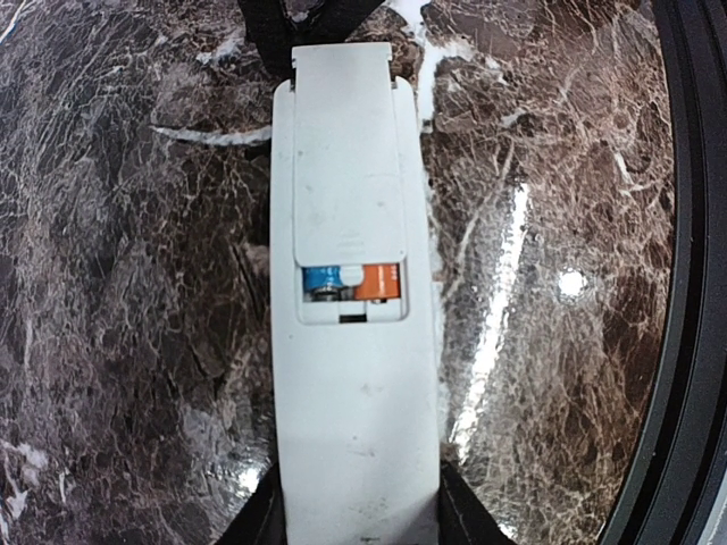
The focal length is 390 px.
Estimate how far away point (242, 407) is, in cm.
9.9
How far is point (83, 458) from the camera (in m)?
0.096
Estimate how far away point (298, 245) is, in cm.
8.2
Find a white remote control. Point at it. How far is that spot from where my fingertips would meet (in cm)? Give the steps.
Where the fingertips would meet: at (363, 480), depth: about 9.2 cm
White remote control: at (358, 432), depth: about 7.7 cm
Ahead = object depth - fingertip depth = 7.7 - 9.2 = -1.5 cm
Right of the fingertips: about -0.2 cm
Down from the fingertips: about -2.1 cm
Total distance = sqrt(ahead^2 + right^2 + down^2) = sqrt((-1.5)^2 + (-0.2)^2 + (-2.1)^2) = 2.6 cm
